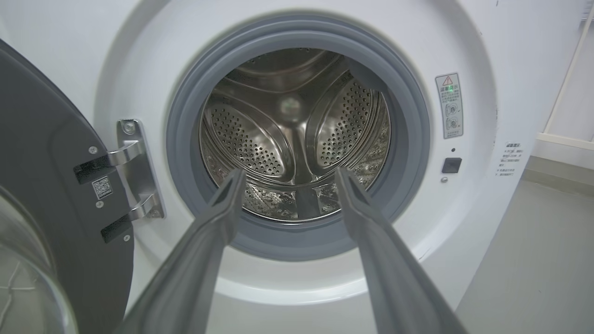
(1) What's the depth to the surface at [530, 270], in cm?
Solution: approximately 69.5 cm
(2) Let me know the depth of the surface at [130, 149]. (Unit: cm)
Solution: approximately 26.8 cm
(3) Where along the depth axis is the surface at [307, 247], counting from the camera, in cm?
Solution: approximately 36.8 cm
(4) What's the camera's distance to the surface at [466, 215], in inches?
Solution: approximately 12.8 in
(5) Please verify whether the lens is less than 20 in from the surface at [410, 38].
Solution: yes
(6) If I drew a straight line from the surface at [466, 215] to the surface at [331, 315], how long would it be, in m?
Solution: approximately 0.284 m
